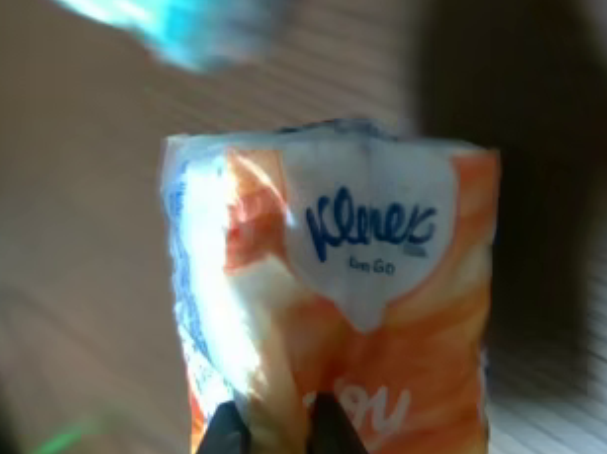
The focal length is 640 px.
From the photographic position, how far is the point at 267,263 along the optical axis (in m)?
0.082

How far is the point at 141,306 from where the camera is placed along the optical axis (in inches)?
8.78

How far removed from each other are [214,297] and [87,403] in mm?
235

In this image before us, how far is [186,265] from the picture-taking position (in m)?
0.087

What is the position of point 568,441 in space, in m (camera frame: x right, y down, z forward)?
(0.049, 0.040, 0.122)

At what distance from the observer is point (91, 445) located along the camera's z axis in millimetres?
303

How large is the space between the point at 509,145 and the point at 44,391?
0.965ft

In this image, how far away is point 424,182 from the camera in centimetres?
8.7

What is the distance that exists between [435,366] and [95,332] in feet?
0.640

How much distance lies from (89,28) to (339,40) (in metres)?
0.097

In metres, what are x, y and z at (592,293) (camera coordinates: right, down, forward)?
(0.048, 0.011, 0.110)

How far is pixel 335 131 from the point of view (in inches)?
3.35

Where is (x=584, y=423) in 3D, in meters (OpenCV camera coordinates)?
(0.050, 0.035, 0.119)

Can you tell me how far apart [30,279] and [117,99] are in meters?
0.138

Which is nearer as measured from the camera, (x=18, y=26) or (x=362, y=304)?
(x=362, y=304)

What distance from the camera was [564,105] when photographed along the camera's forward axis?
10.3cm

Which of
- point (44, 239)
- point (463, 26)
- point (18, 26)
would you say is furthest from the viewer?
point (44, 239)

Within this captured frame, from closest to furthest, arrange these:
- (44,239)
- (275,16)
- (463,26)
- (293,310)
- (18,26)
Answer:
(293,310)
(463,26)
(275,16)
(18,26)
(44,239)

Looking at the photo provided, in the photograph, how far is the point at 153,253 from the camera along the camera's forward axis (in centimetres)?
20.6

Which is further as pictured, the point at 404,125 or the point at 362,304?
the point at 404,125

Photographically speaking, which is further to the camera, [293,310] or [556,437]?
[556,437]

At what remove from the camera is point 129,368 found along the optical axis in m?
0.247

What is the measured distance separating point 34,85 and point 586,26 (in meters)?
0.192
